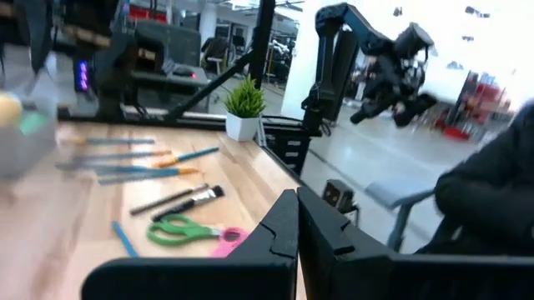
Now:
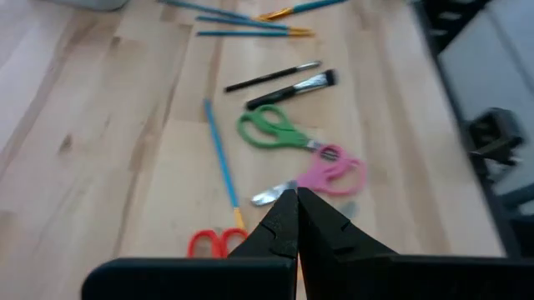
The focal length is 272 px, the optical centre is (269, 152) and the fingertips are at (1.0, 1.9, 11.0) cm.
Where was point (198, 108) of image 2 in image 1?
[108, 230]
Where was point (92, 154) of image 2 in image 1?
out of view
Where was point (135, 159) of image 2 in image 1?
[37, 281]
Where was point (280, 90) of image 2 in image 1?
[181, 203]
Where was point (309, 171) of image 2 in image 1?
[218, 248]
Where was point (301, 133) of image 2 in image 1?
[205, 227]
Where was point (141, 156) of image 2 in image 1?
[46, 276]
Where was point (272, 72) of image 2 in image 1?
[171, 194]
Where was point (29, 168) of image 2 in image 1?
out of view
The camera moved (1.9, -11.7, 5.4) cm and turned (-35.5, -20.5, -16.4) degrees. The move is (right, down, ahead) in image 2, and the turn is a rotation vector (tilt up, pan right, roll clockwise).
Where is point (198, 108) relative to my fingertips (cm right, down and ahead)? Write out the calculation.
In image 1: (108, 230)
Lens distortion: small
With the camera's turn undone = (108, 230) rotated by (35.5, 20.5, 16.4) degrees = (226, 24)
Shift in y = 24 - 108 = -84 px
Pixels from centre = 24 - 152 = -128 px
Depth = (focal length · move down - pixels from centre · move ahead) / shift = (272 · (-11.7) - (-128) · 5.4) / (-84) = (-3182.4 - (-691.2)) / (-84) = -2491.2 / (-84) = 29.7 cm
Right of the camera = (x - centre x) · depth / focal length = (198 - 269) · 29.7 / 272 = -7.8 cm
Down from the camera = (y - centre y) · depth / focal length = (108 - 152) · 29.7 / 272 = -4.8 cm
From the fingertips = (right, down, depth) - fingertips = (-7.8, -4.8, 29.7) - (1.0, 1.9, 11.0) = (-8.8, -6.7, 18.7) cm
Between the fingers? no
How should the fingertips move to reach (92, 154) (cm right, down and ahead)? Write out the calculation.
In image 1: out of view, so can't triangulate
Depth by eye ≈ 25.4 cm
Right of the camera ≈ -16.8 cm
Down from the camera ≈ 0.2 cm
From the fingertips = (right, down, depth) - fingertips = (-16.8, 0.2, 25.4) - (1.0, 1.9, 11.0) = (-17.8, -1.7, 14.4) cm
Between the fingers? no
